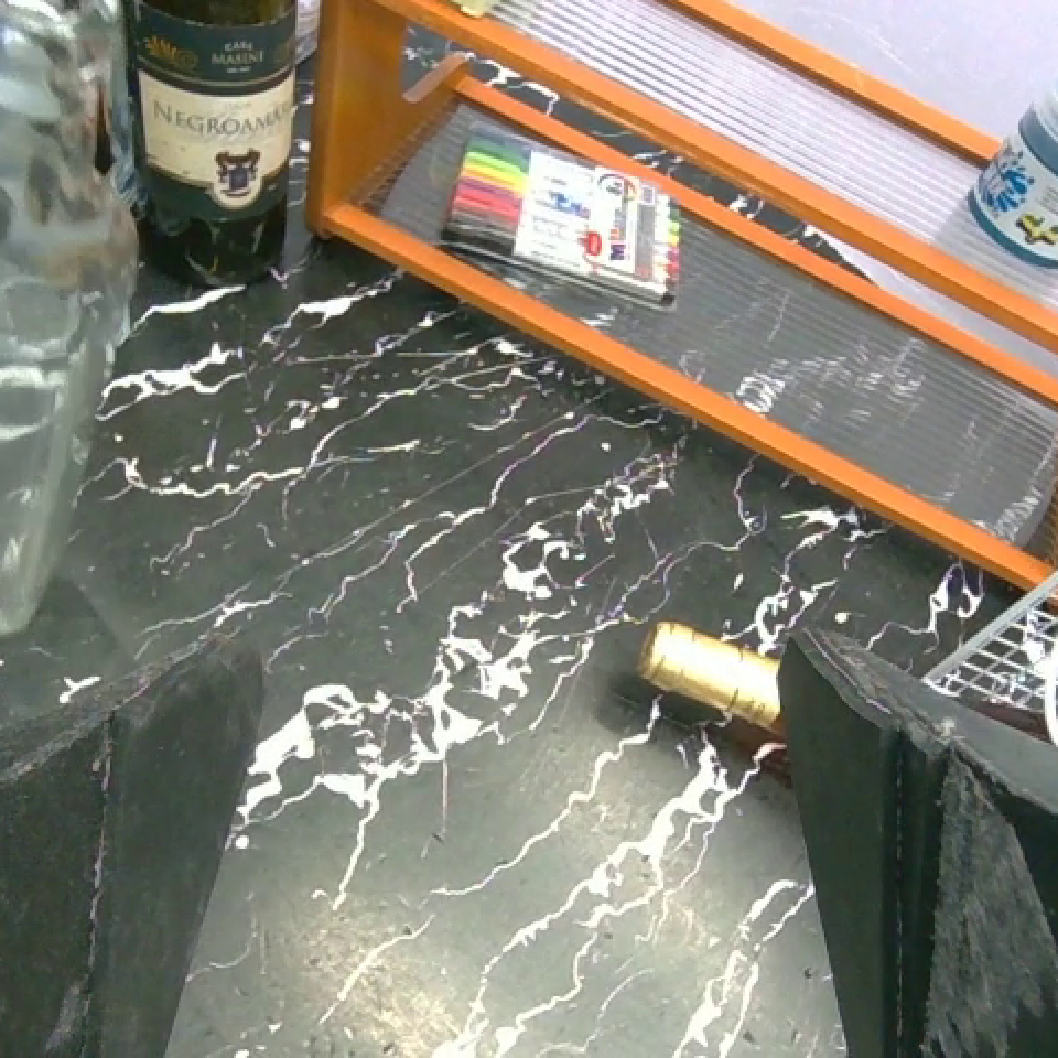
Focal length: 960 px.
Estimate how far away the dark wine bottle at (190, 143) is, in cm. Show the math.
Physical span: about 7.0 cm
Edges: (135, 143), (292, 143)
Apparent span = 292 - 135 = 157 px
Distance = focal length * physical span / apparent span = 960 * 7.0 / 157 = 42.8 cm
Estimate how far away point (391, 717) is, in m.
0.406
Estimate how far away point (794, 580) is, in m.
0.509
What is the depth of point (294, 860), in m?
0.364
